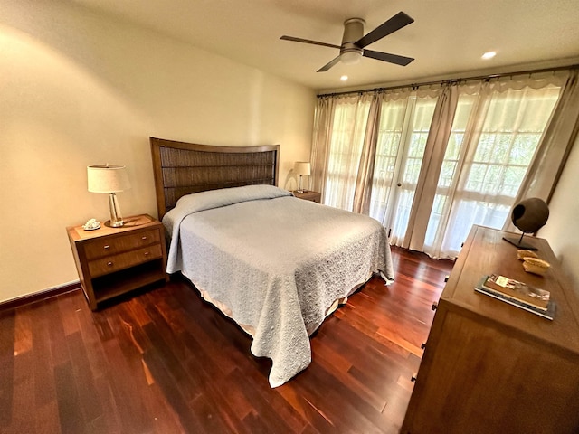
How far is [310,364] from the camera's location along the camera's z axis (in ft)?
5.07

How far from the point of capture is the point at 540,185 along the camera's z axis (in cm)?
236

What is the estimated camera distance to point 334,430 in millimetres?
1182

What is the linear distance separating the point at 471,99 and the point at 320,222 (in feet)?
7.84

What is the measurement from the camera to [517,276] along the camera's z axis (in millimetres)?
1119

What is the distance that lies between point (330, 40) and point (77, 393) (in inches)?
125

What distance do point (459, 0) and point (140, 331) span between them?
3166mm

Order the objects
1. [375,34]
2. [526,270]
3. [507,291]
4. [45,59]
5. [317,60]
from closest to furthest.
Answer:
[507,291]
[526,270]
[375,34]
[45,59]
[317,60]

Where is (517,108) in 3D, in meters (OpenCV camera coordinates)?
(2.44, -1.17, 2.42)

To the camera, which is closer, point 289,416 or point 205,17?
point 289,416

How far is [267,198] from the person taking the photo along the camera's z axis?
3.02m

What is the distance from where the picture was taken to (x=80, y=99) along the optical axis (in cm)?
190

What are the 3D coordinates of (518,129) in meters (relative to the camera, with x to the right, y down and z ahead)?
(2.48, -0.94, 2.43)

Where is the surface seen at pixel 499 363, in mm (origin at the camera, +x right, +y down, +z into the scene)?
(773, 540, 827)

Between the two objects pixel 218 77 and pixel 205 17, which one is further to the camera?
pixel 218 77

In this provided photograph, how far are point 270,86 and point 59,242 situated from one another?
3.03 m

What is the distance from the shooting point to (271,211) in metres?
2.49

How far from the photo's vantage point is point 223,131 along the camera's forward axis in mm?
2926

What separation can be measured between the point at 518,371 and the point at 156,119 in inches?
122

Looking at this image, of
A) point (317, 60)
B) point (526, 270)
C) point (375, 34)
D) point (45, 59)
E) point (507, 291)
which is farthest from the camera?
point (317, 60)

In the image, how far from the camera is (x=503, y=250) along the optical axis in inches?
55.1

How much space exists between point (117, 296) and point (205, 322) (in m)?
0.88
